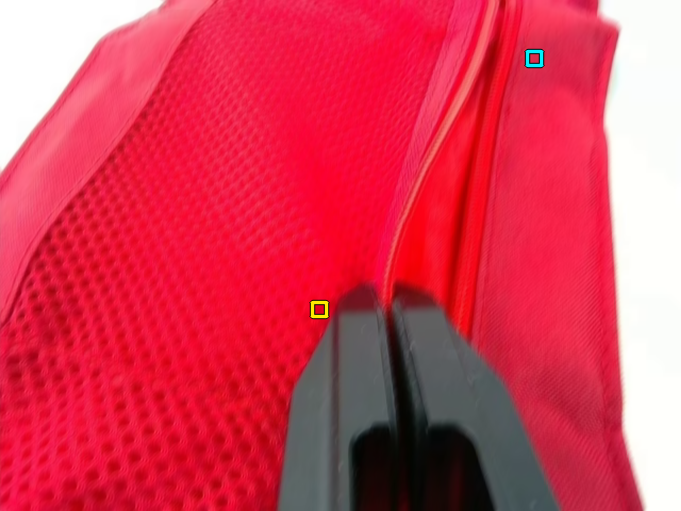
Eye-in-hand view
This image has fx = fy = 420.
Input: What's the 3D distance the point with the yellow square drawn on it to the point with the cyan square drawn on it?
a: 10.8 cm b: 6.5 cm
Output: a
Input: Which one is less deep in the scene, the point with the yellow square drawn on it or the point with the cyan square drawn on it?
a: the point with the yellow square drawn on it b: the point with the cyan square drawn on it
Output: a
